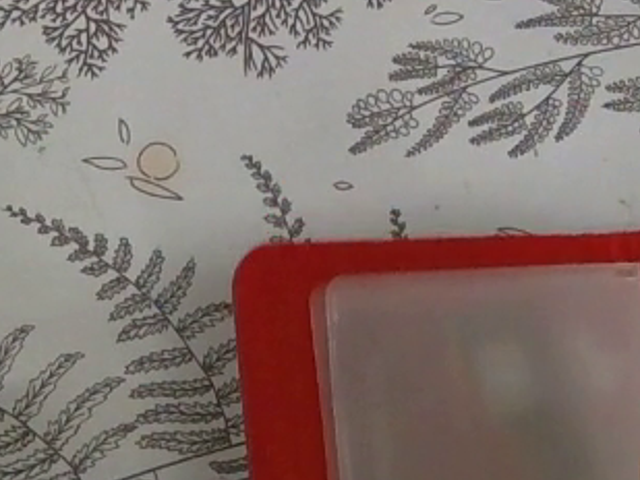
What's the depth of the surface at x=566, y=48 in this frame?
Roughly 0.157 m.

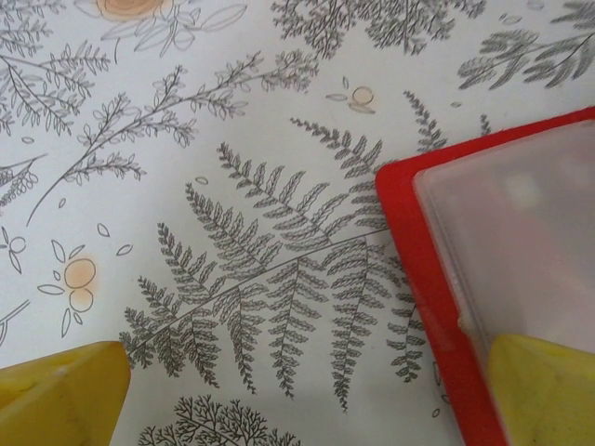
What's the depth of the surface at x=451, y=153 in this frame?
Roughly 0.120 m.

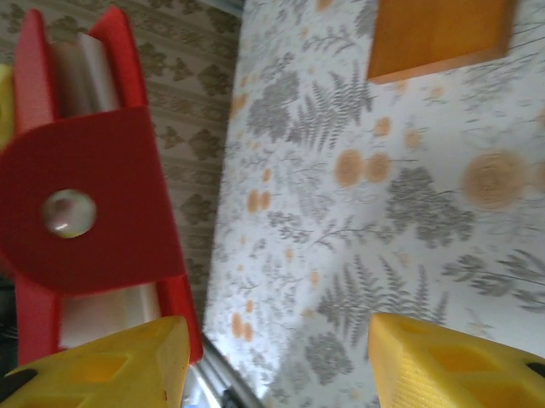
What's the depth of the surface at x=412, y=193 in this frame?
Roughly 0.285 m.

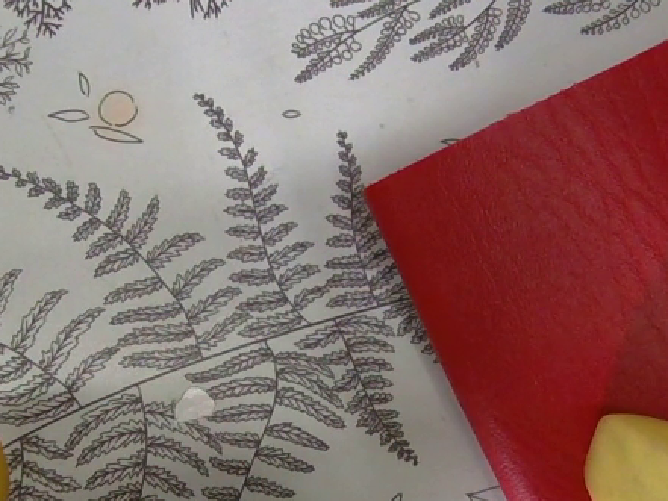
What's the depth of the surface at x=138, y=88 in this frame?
Roughly 0.111 m.

